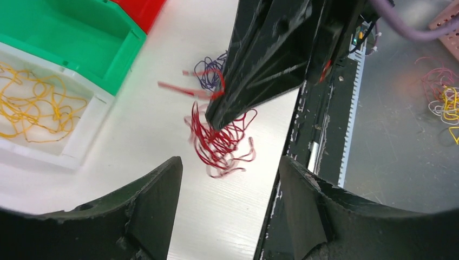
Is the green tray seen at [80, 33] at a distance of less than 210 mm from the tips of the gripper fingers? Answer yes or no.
No.
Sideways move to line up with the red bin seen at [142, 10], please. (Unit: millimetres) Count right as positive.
-145
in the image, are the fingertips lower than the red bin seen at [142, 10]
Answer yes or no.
Yes.
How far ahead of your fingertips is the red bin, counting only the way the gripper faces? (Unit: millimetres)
317
